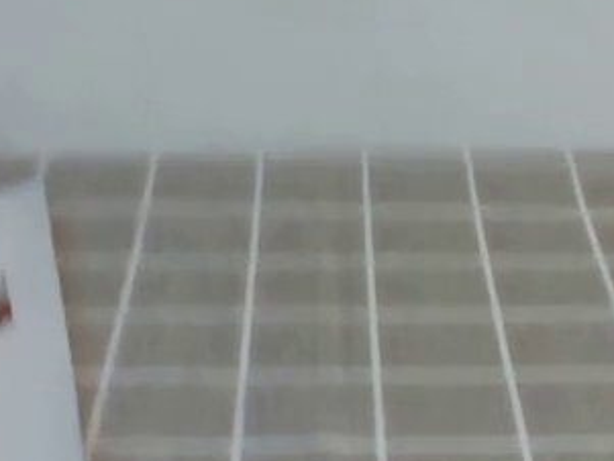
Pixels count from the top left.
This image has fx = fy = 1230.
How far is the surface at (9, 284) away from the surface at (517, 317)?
The estimated distance from the surface at (517, 317) to the surface at (9, 284) is 192 millimetres.
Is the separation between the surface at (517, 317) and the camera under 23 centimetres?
No.
